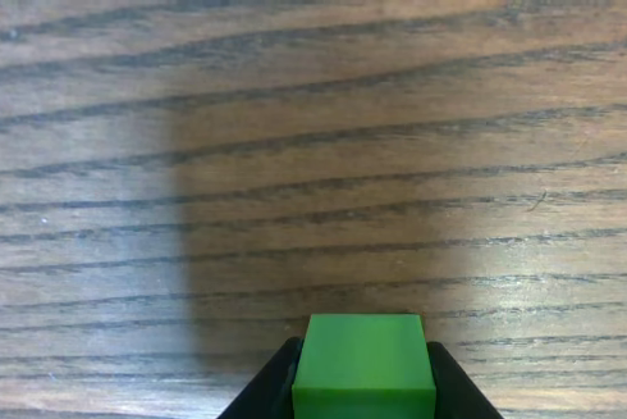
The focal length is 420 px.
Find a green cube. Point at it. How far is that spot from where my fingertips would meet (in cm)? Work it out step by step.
Where the fingertips would meet: pixel (365, 359), depth ~ 9.8 cm
Green cube: pixel (365, 382), depth ~ 7.6 cm
Forward = object depth - fingertip depth = 7.6 - 9.8 = -2.2 cm
Right of the fingertips ~ 0.0 cm
Down from the fingertips ~ -0.2 cm
Straight-line distance = sqrt(forward**2 + right**2 + down**2) = sqrt((-2.2)**2 + 0.0**2 + (-0.2)**2) = 2.2 cm
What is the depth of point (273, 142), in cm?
8.9
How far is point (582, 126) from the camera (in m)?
0.09
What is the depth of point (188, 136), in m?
0.09
